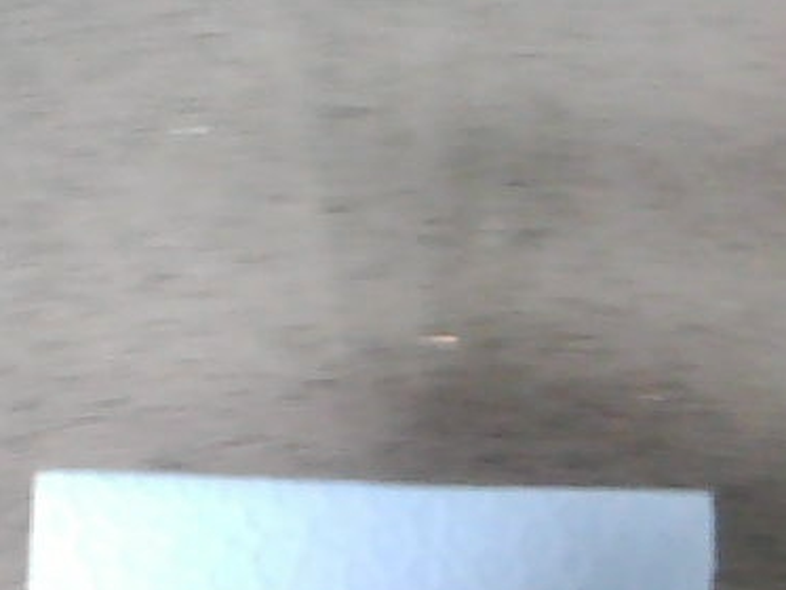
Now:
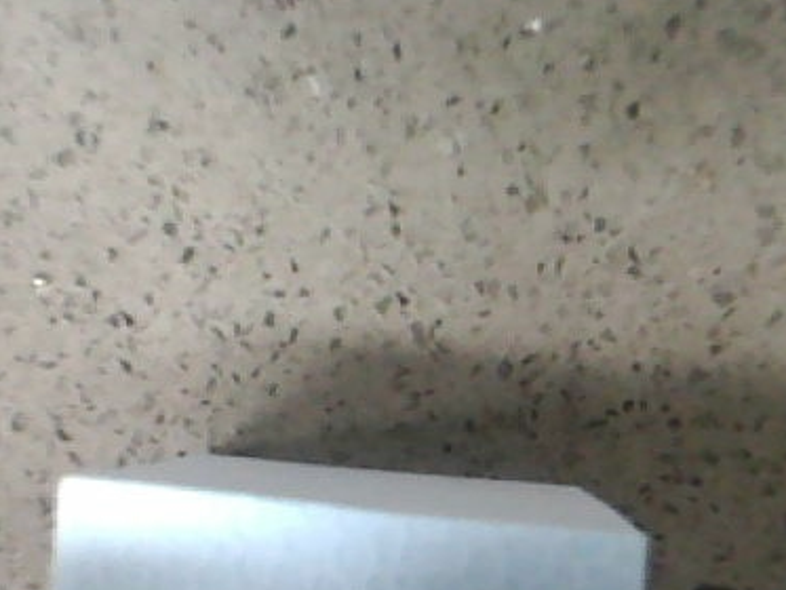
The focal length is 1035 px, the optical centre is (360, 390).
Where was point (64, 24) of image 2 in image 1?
out of view
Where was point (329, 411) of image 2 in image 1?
out of view
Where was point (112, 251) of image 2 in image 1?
out of view
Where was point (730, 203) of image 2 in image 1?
out of view
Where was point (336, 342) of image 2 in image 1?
out of view
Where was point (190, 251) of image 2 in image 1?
out of view
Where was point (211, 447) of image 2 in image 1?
out of view
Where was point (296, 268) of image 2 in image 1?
out of view
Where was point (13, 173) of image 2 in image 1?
out of view
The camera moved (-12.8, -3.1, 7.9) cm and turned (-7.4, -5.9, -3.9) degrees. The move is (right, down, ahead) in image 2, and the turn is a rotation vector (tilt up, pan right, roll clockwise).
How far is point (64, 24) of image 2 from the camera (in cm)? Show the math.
Match in image 1: out of view, so can't triangulate
Estimated depth ≈ 17.0 cm
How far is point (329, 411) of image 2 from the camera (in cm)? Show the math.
Match in image 1: out of view, so can't triangulate
Estimated depth ≈ 16.5 cm
